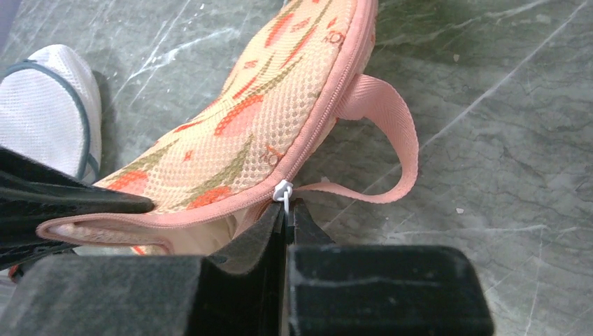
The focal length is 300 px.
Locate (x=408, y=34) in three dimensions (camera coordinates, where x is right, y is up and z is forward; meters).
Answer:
(0.081, 0.101, 0.231)

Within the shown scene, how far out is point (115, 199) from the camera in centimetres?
13.4

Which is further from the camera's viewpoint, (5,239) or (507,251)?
(507,251)

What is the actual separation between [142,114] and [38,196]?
255mm

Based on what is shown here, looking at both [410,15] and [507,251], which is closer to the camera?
[507,251]

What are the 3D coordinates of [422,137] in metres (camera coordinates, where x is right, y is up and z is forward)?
(0.086, 0.021, 0.218)

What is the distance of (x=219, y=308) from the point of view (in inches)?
1.59

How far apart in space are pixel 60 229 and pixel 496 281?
0.23 metres

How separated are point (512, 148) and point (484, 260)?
0.244 ft

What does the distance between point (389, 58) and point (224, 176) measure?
0.17m

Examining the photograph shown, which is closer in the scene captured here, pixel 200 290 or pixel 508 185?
pixel 200 290

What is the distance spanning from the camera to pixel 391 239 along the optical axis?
0.712 feet

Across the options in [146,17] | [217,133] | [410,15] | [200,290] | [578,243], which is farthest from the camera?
[146,17]

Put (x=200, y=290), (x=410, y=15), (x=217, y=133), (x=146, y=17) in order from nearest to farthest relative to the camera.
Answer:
(x=200, y=290) → (x=217, y=133) → (x=410, y=15) → (x=146, y=17)

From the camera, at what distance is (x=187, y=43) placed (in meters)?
0.33

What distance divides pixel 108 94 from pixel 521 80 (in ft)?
1.39

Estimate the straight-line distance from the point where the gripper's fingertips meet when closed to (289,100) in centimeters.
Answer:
5.0

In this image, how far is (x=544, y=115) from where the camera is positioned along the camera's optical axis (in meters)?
0.19

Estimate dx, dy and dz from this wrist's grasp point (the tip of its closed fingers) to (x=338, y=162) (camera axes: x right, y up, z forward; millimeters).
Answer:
(35, 22, 92)

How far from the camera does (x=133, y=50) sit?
1.196ft

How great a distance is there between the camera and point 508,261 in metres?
0.19

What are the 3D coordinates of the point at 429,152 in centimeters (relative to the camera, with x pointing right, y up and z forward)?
(9.0, 1.0, 21.4)

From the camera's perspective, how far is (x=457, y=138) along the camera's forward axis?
0.683ft

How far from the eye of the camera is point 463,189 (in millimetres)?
203

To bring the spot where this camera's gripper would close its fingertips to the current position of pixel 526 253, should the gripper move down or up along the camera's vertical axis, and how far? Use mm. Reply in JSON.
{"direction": "down", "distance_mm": 35}

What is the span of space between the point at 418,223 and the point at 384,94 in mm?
113

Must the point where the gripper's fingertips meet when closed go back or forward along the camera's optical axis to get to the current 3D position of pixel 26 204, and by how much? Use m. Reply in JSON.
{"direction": "back", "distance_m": 0.041}
